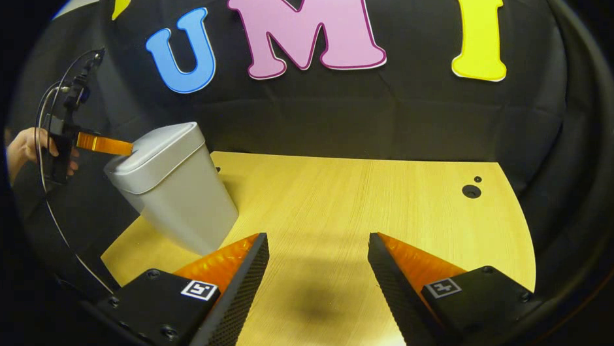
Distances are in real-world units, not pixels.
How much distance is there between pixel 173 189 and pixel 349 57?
1.604 feet

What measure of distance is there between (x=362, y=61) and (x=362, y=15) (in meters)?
0.128

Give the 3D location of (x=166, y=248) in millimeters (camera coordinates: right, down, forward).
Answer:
(-387, 250, 452)

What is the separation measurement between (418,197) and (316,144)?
14.01 inches

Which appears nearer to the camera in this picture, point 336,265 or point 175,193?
point 175,193

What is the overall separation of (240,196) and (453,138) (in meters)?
0.652

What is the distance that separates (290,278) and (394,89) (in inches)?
20.75

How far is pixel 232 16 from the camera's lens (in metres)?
0.375

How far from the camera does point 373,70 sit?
1.364 ft

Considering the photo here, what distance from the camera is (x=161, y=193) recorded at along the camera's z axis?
1.005ft

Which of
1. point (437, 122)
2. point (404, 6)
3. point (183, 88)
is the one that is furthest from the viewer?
point (183, 88)

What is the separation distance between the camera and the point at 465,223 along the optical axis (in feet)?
1.232

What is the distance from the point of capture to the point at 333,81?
0.468 m

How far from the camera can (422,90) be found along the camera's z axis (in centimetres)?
41.0

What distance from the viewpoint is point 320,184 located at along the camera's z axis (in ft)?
1.941

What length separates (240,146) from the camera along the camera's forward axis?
0.769 m

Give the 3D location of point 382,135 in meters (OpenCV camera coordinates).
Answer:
(0.213, -0.118, 0.552)

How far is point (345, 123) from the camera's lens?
22.07 inches

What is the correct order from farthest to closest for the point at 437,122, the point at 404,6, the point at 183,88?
1. the point at 183,88
2. the point at 437,122
3. the point at 404,6

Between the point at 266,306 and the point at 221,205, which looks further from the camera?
the point at 221,205

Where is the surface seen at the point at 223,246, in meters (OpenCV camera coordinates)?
(-0.201, 0.206, 0.454)

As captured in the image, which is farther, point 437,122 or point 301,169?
point 301,169

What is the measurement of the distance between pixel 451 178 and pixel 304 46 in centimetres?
56.7
